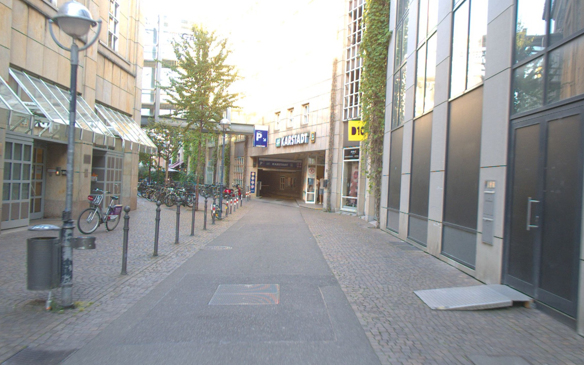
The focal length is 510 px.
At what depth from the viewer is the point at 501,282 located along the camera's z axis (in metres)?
7.42

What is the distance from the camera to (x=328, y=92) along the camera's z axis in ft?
92.5

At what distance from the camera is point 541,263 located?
20.7 feet

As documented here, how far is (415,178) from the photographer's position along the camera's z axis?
13.1 m

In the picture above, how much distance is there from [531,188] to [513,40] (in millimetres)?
2167

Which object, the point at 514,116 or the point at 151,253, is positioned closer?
the point at 514,116

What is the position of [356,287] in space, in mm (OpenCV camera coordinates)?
(944, 1478, 7465)

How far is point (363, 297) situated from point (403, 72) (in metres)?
9.83

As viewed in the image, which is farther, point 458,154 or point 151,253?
point 151,253

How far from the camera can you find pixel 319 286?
742 centimetres

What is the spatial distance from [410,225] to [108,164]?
12148 millimetres

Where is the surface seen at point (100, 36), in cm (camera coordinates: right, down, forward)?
(-230, -167, 610)

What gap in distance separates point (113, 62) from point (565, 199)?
55.3 feet

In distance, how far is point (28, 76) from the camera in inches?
507

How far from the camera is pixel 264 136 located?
36702mm

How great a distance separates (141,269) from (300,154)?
25527 mm

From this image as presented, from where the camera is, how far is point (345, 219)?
21588mm

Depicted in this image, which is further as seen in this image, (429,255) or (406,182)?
(406,182)

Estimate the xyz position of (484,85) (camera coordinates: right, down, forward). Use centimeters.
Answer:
(324, -155, 849)

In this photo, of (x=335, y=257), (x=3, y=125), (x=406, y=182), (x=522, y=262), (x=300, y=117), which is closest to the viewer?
(x=522, y=262)

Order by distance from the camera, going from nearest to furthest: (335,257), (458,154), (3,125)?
(458,154) → (335,257) → (3,125)

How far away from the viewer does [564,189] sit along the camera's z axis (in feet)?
19.2

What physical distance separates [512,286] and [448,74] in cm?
488
